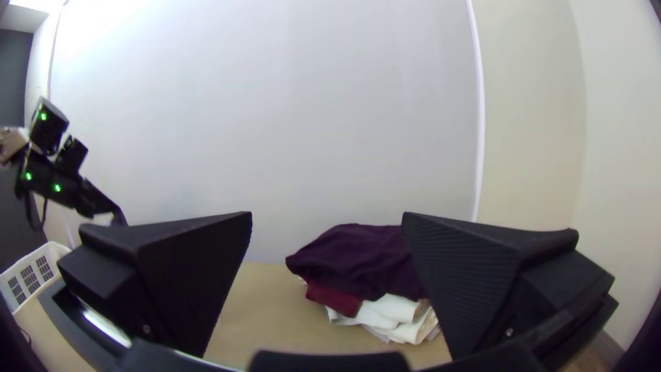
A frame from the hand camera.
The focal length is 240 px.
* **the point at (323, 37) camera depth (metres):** 0.582
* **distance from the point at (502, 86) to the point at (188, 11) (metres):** 0.994
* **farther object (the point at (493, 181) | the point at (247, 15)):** point at (493, 181)
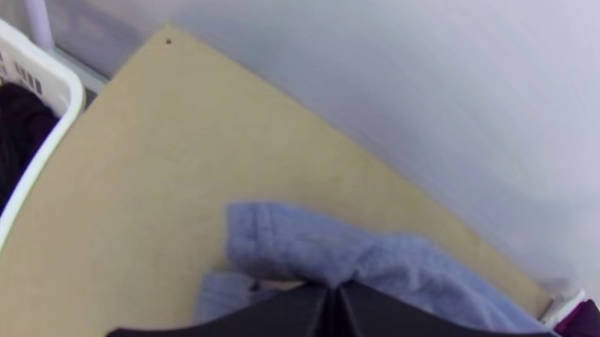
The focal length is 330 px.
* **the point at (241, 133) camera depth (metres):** 0.389
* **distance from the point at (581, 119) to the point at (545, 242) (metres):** 0.387
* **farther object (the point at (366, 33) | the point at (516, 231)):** point at (516, 231)
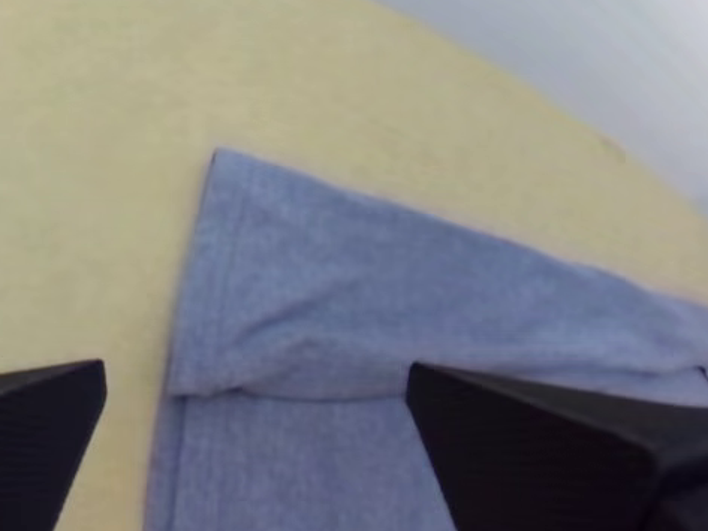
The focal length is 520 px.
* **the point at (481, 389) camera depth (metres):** 0.086
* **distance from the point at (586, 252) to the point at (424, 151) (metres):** 0.170
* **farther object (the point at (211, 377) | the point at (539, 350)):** point at (539, 350)
